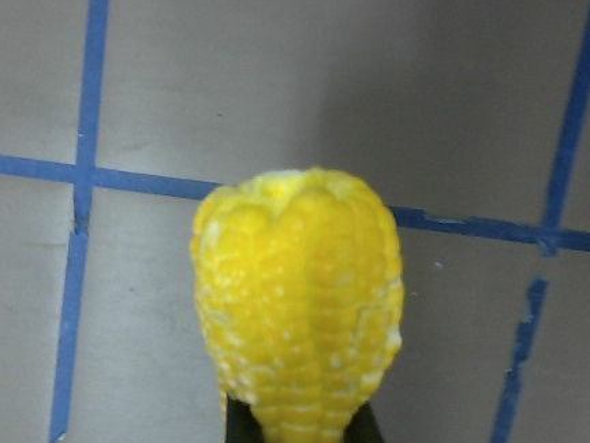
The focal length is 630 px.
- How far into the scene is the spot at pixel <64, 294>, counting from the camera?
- Approx. 32.4 centimetres.
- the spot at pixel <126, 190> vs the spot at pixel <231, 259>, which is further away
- The spot at pixel <126, 190>.
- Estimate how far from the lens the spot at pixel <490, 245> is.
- Approx. 32.4 centimetres.
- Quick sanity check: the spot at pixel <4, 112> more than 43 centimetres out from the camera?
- No.
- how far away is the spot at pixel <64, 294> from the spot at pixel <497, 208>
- Approx. 22.4 centimetres.
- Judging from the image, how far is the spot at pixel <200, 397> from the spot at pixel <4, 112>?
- Approx. 17.8 centimetres.
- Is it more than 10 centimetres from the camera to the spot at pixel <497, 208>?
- Yes.
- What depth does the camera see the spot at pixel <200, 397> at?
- Approx. 33.9 centimetres.
